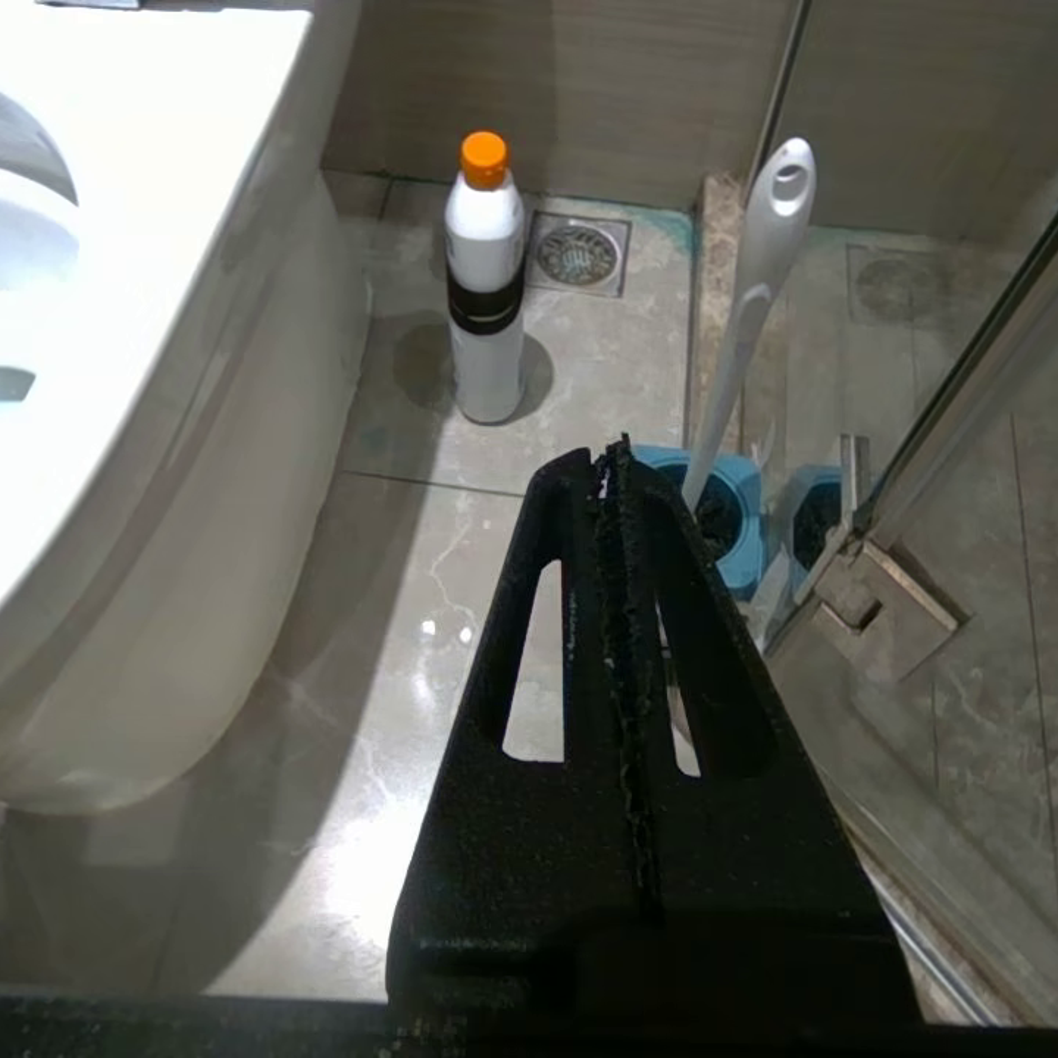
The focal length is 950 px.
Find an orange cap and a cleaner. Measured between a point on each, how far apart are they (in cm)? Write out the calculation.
Orange cap: at (485, 152), depth ~ 62.8 cm
Cleaner: at (485, 222), depth ~ 64.9 cm
Difference in the image plane ~ 4.0 cm
Depth difference = 64.9 - 62.8 = 2.1 cm
Straight-line distance = sqrt(difference in the image plane**2 + depth difference**2) = sqrt(4.0**2 + 2.1**2) = 4.5 cm
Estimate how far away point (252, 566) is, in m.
0.702
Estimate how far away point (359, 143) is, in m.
0.920
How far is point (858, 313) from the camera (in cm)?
48.0
